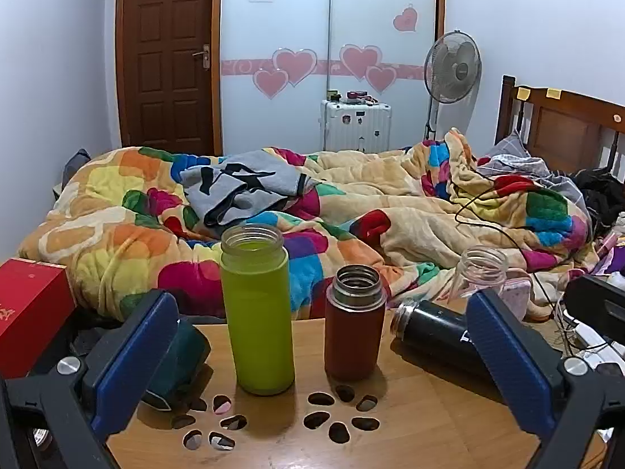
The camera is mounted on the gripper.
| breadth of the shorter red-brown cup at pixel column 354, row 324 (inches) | 2.3 |
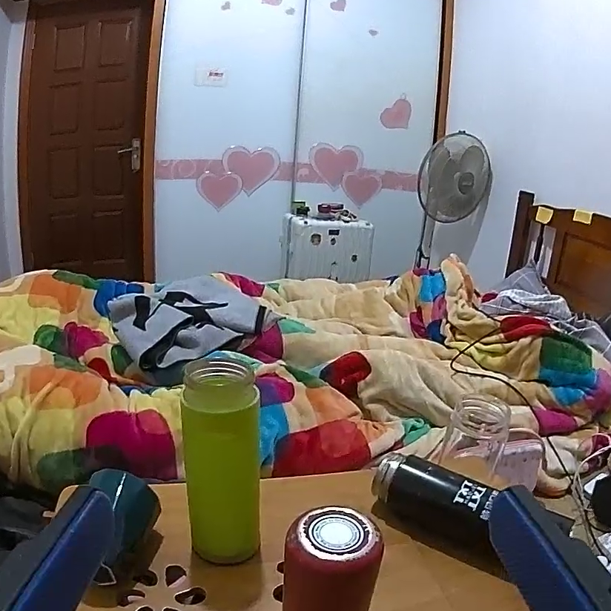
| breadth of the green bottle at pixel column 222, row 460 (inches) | 2.4 |
